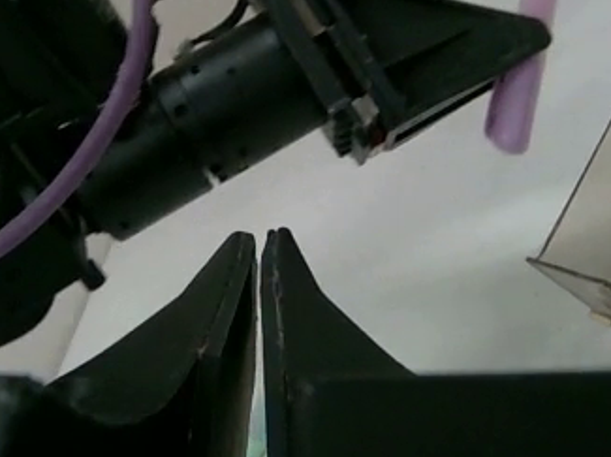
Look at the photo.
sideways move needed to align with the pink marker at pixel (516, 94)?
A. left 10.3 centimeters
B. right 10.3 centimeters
B
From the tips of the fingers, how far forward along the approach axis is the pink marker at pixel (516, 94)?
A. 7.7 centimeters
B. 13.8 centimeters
B
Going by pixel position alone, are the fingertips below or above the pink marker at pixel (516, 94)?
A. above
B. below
B
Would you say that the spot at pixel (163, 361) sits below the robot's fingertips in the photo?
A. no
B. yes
B
